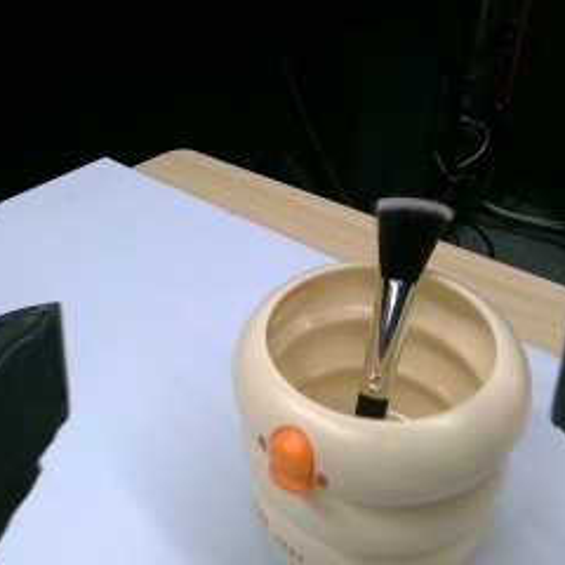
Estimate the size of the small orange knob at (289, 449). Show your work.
Actual size ≈ 2.1 cm
Edge pixels: (288, 426), (293, 490)
Apparent size = √((293 − 288)² + (490 − 426)²) = 64 px
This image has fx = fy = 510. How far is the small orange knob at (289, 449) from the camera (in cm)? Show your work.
Distance = focal length × actual size ÷ apparent size = 510 × 2.1 ÷ 64 = 16.7 cm
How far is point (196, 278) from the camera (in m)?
0.38
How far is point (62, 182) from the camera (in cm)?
52.0
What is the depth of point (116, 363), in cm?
31.4
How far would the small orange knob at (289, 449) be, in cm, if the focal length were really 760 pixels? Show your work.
Distance = focal length × actual size ÷ apparent size = 760 × 2.1 ÷ 64 = 24.9 cm
